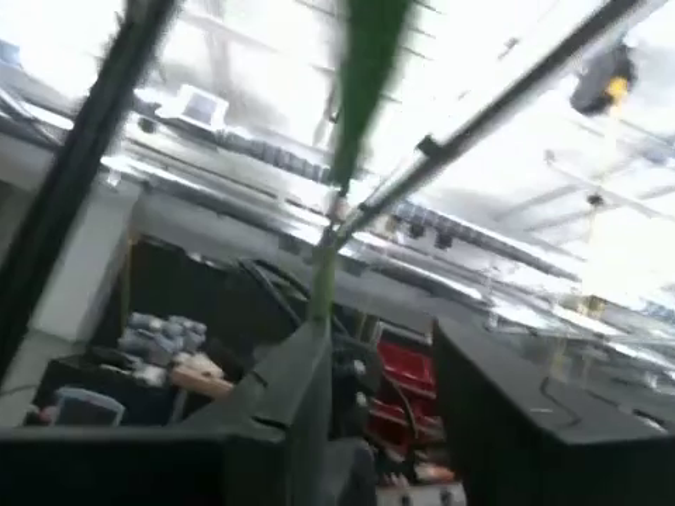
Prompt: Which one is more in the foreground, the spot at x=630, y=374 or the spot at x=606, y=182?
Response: That would be the spot at x=606, y=182.

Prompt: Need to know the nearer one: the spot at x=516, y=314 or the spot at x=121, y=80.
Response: The spot at x=121, y=80 is closer to the camera.

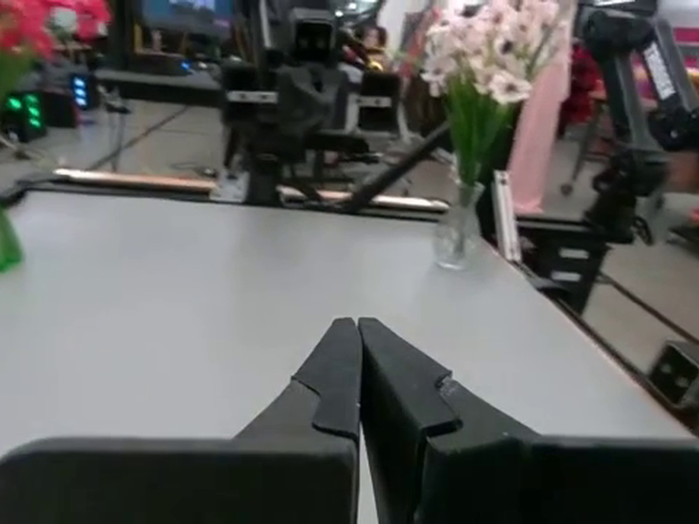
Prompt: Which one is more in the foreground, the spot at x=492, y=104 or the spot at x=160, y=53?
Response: That would be the spot at x=492, y=104.

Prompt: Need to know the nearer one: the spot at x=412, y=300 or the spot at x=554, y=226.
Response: The spot at x=412, y=300 is closer to the camera.

